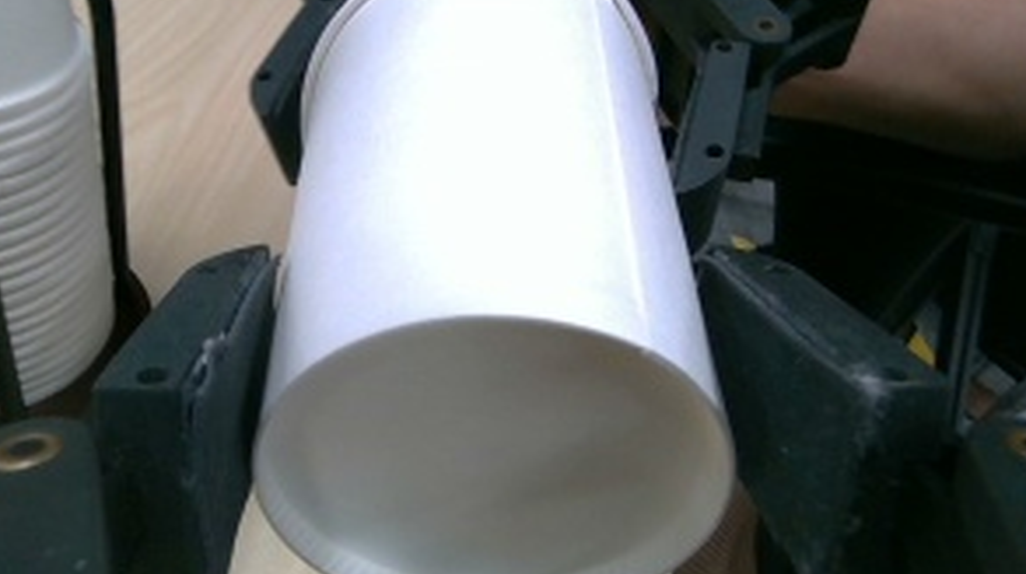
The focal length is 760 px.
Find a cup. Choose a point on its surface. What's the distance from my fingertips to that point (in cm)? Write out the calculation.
Where the fingertips would meet: pixel (478, 302), depth ≈ 11.4 cm
Cup: pixel (491, 453), depth ≈ 7.8 cm
Ahead = object depth - fingertip depth = 7.8 - 11.4 = -3.6 cm
Right of the fingertips ≈ -0.2 cm
Down from the fingertips ≈ 1.3 cm
Straight-line distance = √(ahead² + right² + down²) = √((-3.6)² + (-0.2)² + 1.3²) = 3.8 cm
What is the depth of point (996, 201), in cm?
36.0
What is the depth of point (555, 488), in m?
0.081
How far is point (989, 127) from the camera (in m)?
0.334
